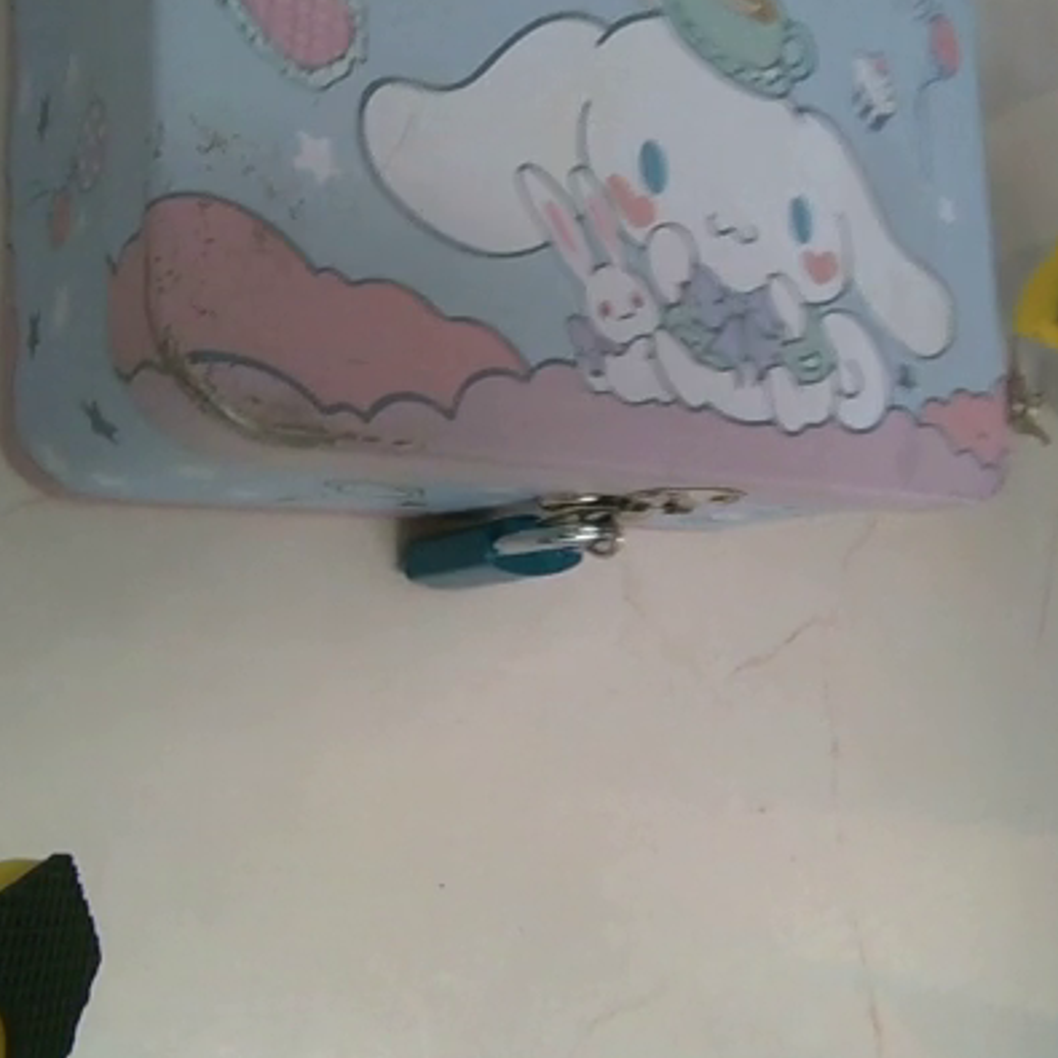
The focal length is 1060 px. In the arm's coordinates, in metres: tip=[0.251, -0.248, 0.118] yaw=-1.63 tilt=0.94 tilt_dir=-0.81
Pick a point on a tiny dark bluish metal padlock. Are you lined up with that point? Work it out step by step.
Tiny dark bluish metal padlock: pixel (494, 547)
Spot straight below the gripper: (161, 825)
Offset right in the image ≈ 0.046 m
Offset up in the image ≈ 0.047 m
Image right, in the arm's axes = (cos(yaw), sin(yaw)) = (cos(-1.63), sin(-1.63)) = (-0.059, -0.998)
Image up, in the arm's axes = (-sin(yaw), cos(yaw)) = (0.998, -0.059)
Move = offset right × image right + offset up × image up = 0.046 × (-0.059, -0.998) + 0.047 × (0.998, -0.059) = (0.044, -0.049) m
Goal = tip + move = (0.251, -0.248) + (0.044, -0.049) = (0.295, -0.297) m
Distance to move = √(0.044² + (-0.049)²) = 0.066 m
Lined up (within 0.02 m)? 0.066 ≥ 0.02, so no
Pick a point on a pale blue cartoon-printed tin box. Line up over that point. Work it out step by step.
Pale blue cartoon-printed tin box: pixel (531, 170)
Spot straight below the gripper: (161, 825)
Offset right in the image ≈ 0.015 m
Offset up in the image ≈ 0.088 m
Image right, in the arm's axes = (cos(yaw), sin(yaw)) = (cos(-1.63), sin(-1.63)) = (-0.059, -0.998)
Image up, in the arm's axes = (-sin(yaw), cos(yaw)) = (0.998, -0.059)
Move = offset right × image right + offset up × image up = 0.015 × (-0.059, -0.998) + 0.088 × (0.998, -0.059) = (0.087, -0.020) m
Goal = tip + move = (0.251, -0.248) + (0.087, -0.020) = (0.338, -0.268) m
Distance to move = √(0.087² + (-0.020)²) = 0.089 m
Already lined up (within 0.02 m)? 0.089 ≥ 0.02, so no
